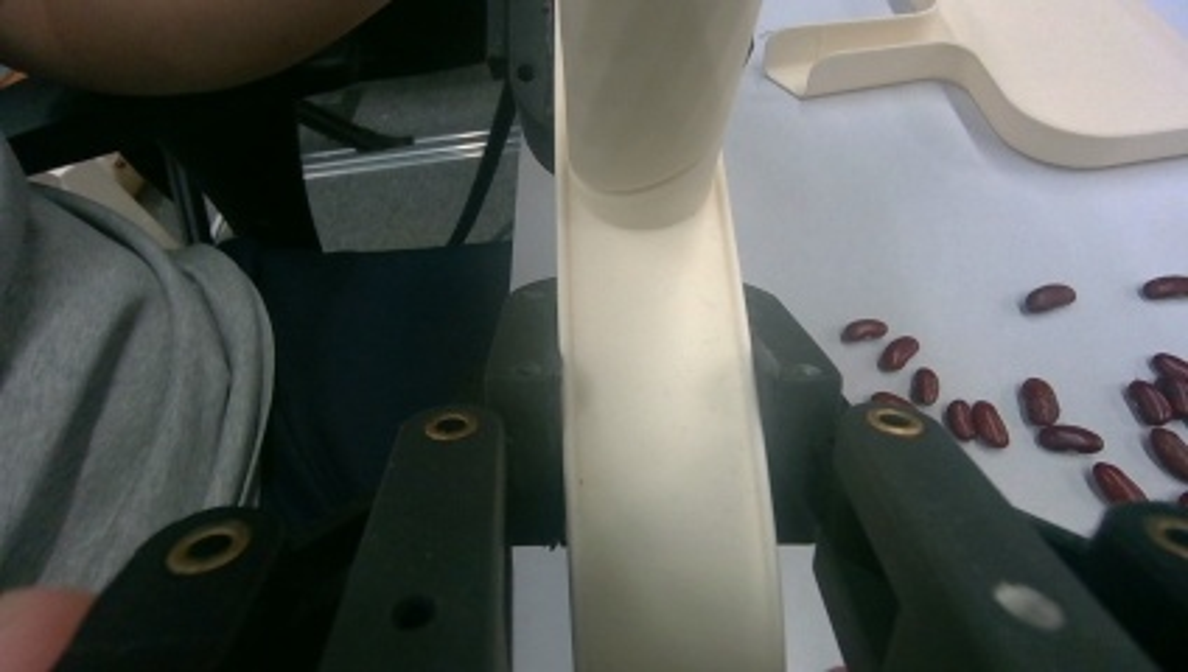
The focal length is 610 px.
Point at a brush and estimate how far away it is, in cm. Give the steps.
Location: (668, 449)
Endpoints: (558, 339), (746, 333)
Size in pixels = √((746 − 558)² + (339 − 333)²) = 188 px
Actual size ≈ 2.6 cm
Depth = focal length × actual size ÷ size in pixels = 610 × 2.6 ÷ 188 = 8.4 cm
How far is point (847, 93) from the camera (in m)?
0.288
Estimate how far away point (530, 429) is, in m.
0.079
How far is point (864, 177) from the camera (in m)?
0.258
